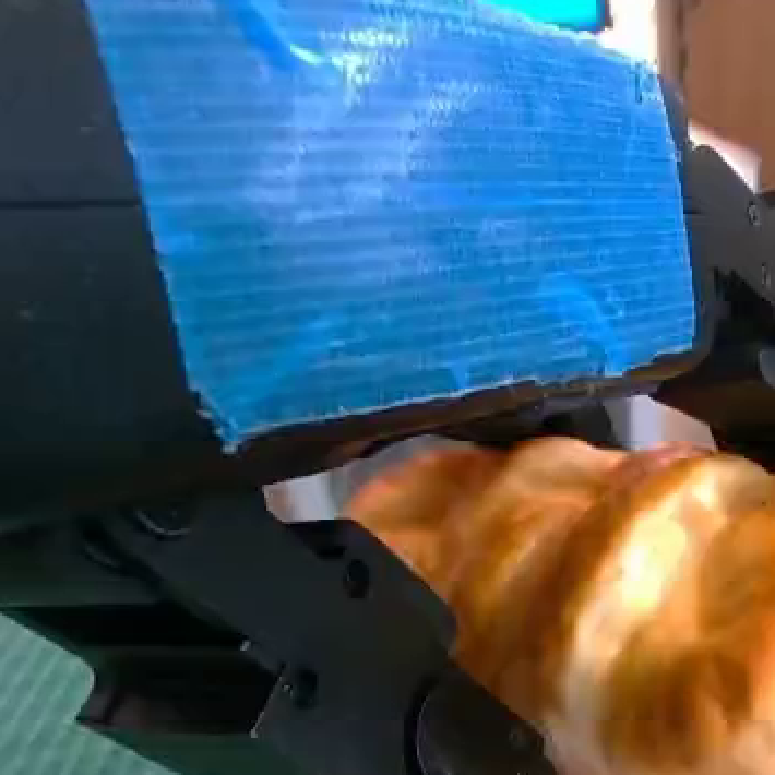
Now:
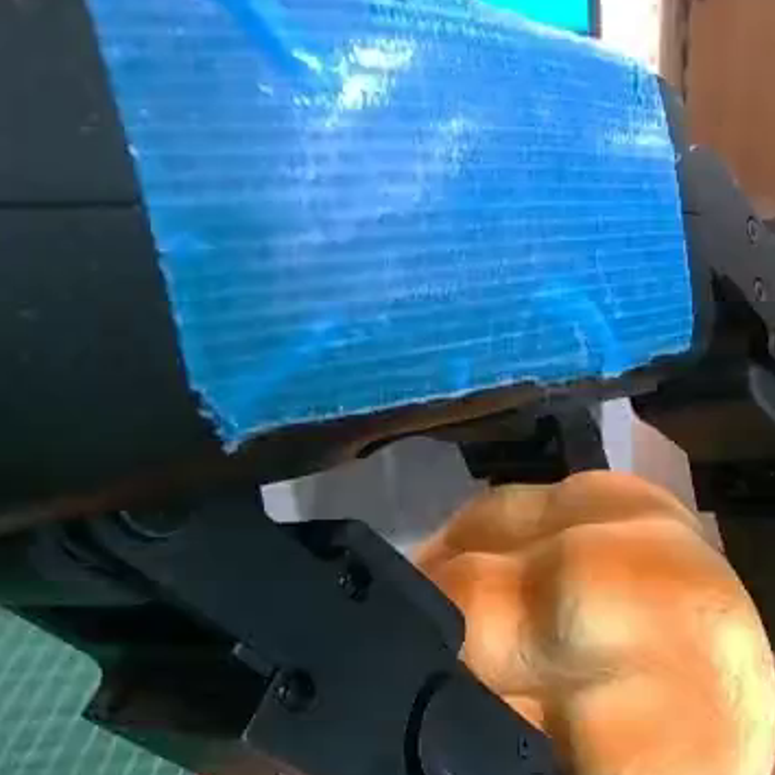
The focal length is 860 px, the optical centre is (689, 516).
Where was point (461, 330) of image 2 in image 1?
on the gripper
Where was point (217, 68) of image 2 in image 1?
on the gripper
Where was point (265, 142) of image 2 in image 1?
on the gripper
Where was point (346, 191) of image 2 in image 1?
on the gripper
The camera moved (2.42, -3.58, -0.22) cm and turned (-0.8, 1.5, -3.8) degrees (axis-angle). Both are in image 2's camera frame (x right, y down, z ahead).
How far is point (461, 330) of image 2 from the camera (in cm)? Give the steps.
Same point in image 1: it moves with the camera, so can't triangulate
Depth ~ 6.6 cm
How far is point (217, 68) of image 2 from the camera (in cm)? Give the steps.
Same point in image 1: it moves with the camera, so can't triangulate
Depth ~ 5.2 cm
